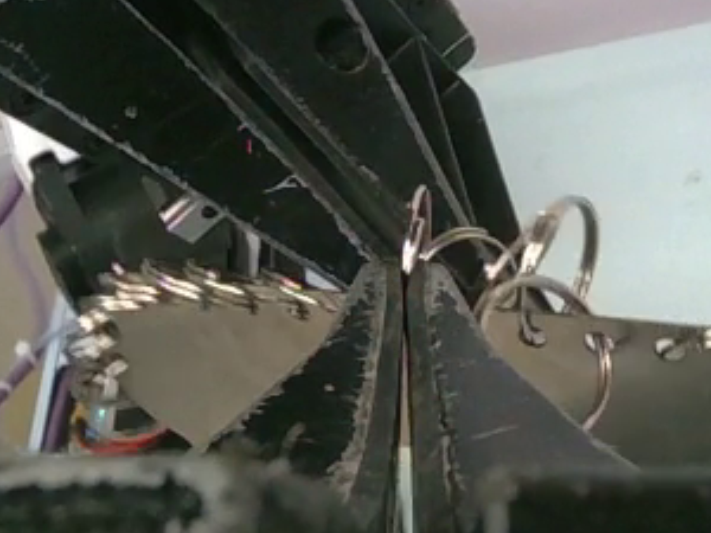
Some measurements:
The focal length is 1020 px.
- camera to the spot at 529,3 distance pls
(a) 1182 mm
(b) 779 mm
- (b)
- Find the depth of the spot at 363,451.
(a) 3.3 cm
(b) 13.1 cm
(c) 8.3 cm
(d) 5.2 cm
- (c)
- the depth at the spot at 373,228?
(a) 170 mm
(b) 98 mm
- (a)
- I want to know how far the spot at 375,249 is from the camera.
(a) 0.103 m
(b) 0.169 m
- (b)
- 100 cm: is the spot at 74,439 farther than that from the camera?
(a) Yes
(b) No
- (b)
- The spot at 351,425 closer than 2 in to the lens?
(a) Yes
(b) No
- (b)
